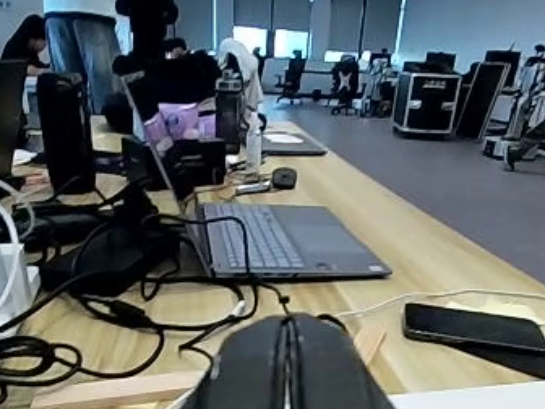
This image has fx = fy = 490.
The photo places the wooden desk at pixel <467, 258> at a depth of 0.729m.
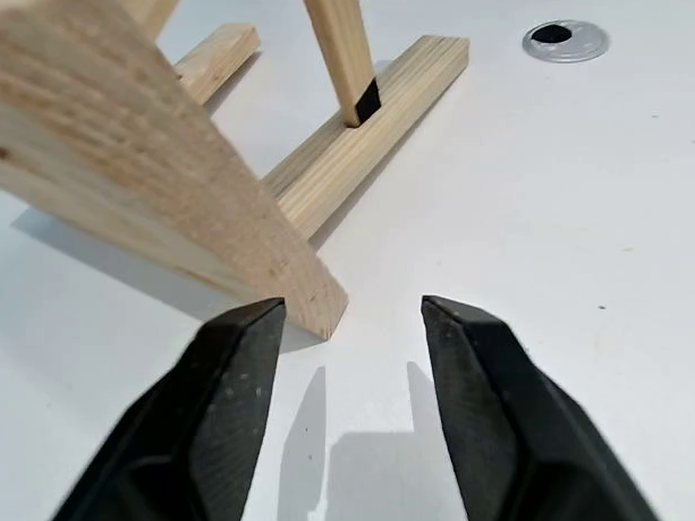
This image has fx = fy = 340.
The photo places the small round grommet at pixel <566, 39> at a depth of 0.257m.
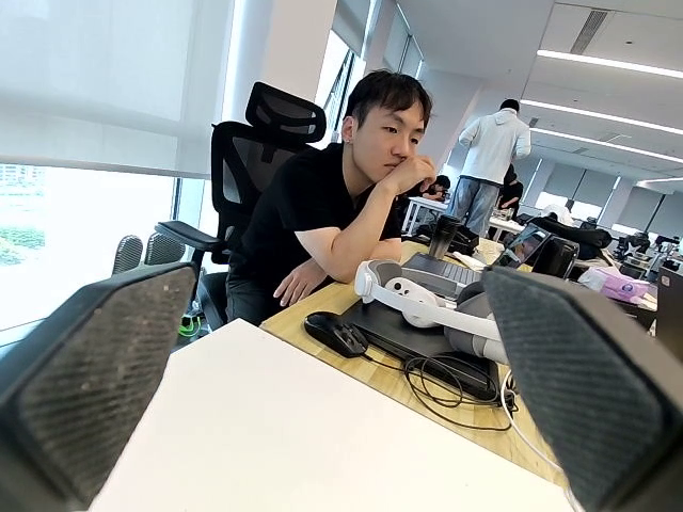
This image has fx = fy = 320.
The photo places the point at <370, 282> at a depth of 0.548m.
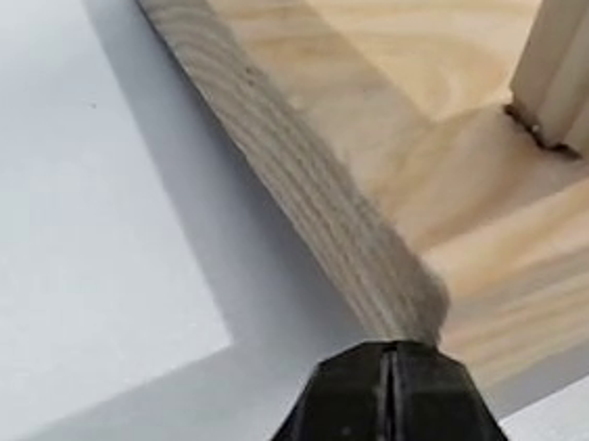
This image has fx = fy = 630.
The photo places the seat board at pixel <356, 57> at a depth of 0.132m.
